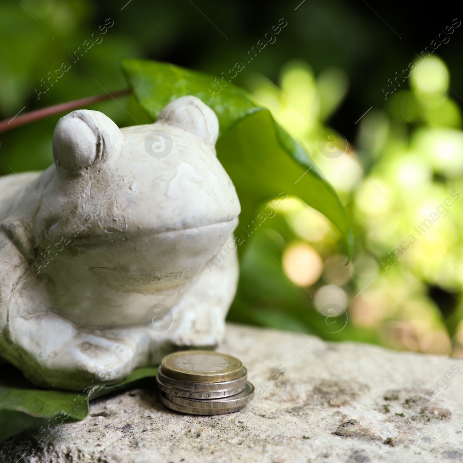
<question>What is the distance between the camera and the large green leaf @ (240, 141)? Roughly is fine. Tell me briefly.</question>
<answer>Somewhere near 26 centimetres.</answer>
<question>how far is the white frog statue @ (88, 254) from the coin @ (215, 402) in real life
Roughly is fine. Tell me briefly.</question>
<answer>Straight line: 5 centimetres.</answer>
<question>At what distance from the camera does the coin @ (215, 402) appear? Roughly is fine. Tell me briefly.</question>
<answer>Close to 23 centimetres.</answer>
